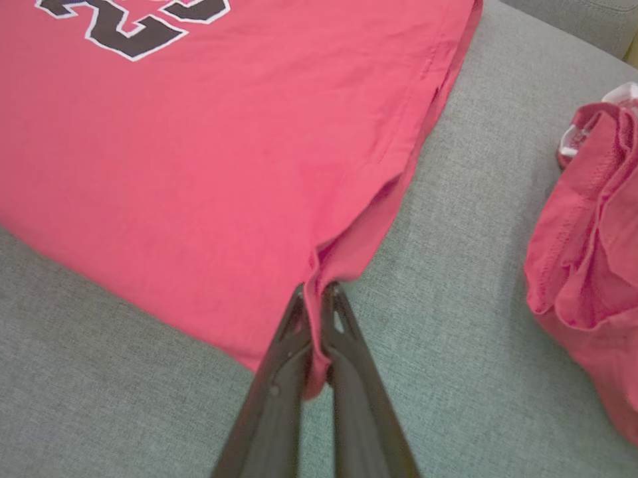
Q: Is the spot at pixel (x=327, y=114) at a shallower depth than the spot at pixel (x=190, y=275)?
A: nope
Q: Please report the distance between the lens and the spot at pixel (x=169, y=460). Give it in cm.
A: 13.5 cm
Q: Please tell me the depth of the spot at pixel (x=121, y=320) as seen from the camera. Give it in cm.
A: 14.9 cm
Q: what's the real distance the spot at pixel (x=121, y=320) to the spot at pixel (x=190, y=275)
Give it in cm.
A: 4.2 cm
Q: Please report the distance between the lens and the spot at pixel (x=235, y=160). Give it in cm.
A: 16.7 cm
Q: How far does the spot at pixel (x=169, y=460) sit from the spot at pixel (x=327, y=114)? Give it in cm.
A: 18.8 cm
